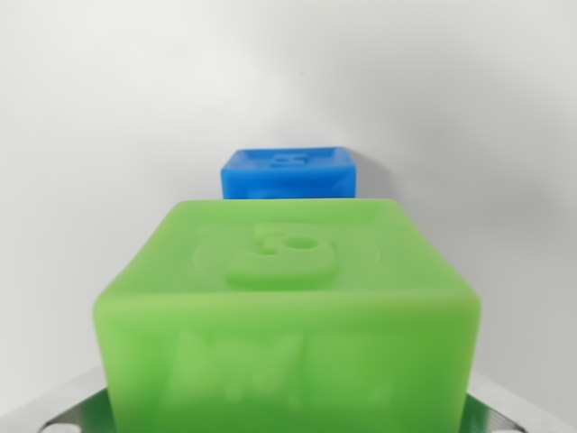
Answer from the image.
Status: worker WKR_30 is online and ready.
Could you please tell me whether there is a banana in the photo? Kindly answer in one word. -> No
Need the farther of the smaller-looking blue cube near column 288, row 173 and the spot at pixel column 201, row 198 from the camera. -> The spot at pixel column 201, row 198
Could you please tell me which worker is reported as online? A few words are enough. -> WKR_30
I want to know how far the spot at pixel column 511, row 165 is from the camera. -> About 22.9 cm
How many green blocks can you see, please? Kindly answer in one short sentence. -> There is one green block.
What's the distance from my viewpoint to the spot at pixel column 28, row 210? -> About 23.7 cm
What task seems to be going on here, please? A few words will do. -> Handling toy blocks with a gripper
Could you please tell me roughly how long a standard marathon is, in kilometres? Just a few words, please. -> About 42 kilometres
